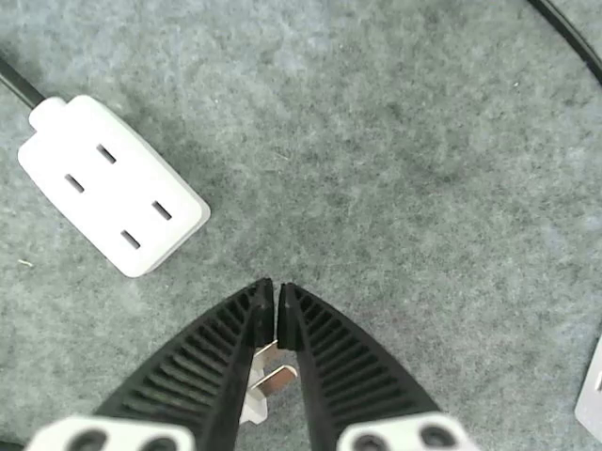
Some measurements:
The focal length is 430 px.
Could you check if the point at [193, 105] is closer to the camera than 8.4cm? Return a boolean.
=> false
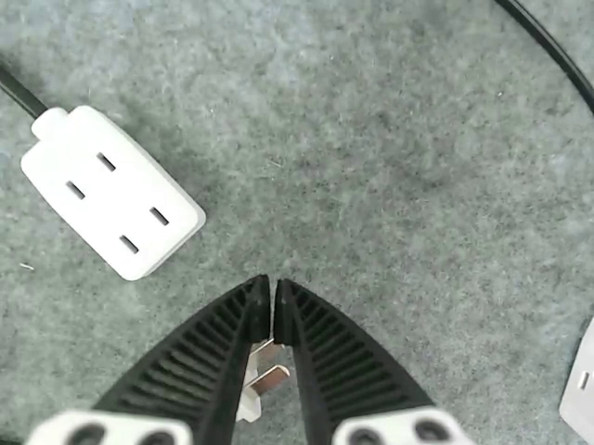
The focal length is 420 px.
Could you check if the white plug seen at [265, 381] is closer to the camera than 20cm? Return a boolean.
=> true
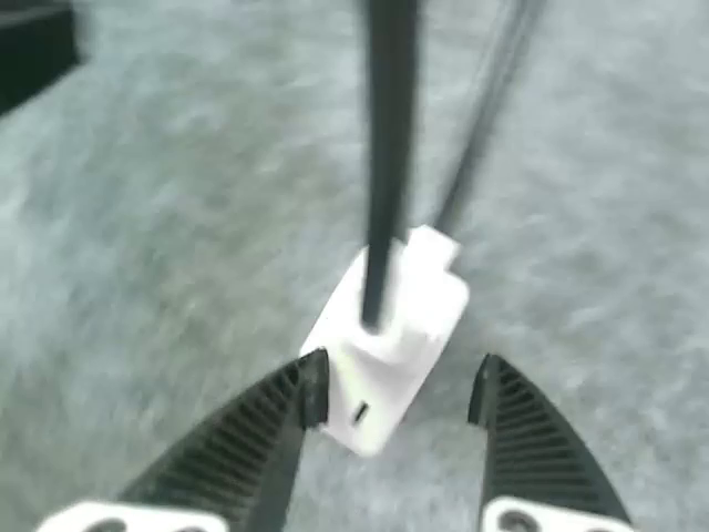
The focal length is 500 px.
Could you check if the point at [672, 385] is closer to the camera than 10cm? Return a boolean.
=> false
